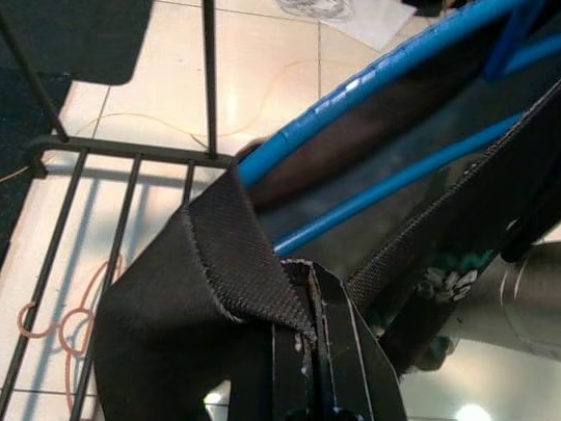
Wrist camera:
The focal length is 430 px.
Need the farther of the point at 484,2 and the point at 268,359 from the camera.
The point at 484,2
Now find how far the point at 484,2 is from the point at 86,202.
87.4 cm
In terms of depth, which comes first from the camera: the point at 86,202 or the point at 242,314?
The point at 242,314
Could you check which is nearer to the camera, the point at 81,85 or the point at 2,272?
The point at 2,272
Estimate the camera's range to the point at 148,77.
103.5 cm
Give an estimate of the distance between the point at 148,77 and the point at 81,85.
15.6 cm
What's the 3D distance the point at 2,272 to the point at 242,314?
85.3 cm
